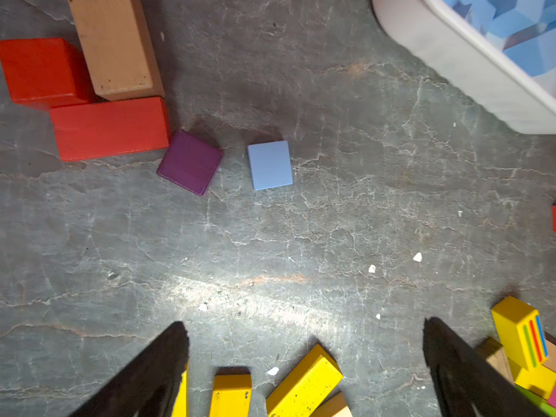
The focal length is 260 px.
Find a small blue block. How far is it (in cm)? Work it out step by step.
Pixel: (269, 158)
Opposite edges: (251, 168), (290, 162)
Size in the image = √((290 - 251)² + (168 - 162)²) = 39 px
Actual size ≈ 2.8 cm
Depth = focal length · actual size / size in the image = 260 · 2.8 / 39 = 18.7 cm
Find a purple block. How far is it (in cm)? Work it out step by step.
Pixel: (191, 161)
Opposite edges: (178, 184), (200, 141)
Size in the image = √((200 - 178)² + (184 - 141)²) = 48 px
Actual size ≈ 2.8 cm
Depth = focal length · actual size / size in the image = 260 · 2.8 / 48 = 15.2 cm
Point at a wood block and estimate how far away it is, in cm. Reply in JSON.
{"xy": [102, 129], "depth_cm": 15.4}
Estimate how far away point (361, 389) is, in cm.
23.8
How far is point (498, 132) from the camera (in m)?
0.254
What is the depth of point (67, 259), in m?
0.168
